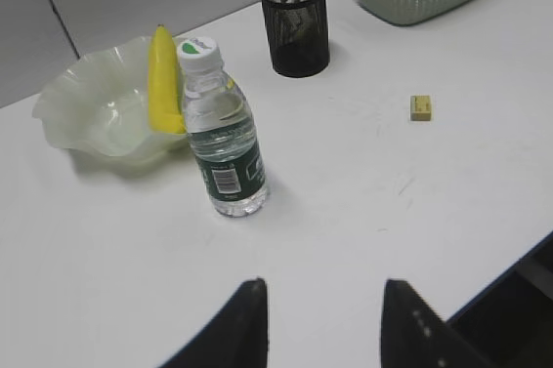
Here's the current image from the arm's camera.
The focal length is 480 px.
**Question:** The pen holder at (296, 26) stays put; to reach it, must the bottle at (220, 127) move farther from the camera or closer to it?
**Answer:** farther

**Question:** In this photo, which way must the pen holder at (296, 26) travel vertically to reach the banana at (163, 109): up or down?
**Answer:** down

**Question:** Left or right: which way does the banana at (163, 109) travel to reach the pen holder at (296, 26) in this shot?
**Answer:** right

**Question:** If the fingers spread to 4 inches, is the bottle at (220, 127) too wide for them?
**Answer:** nope

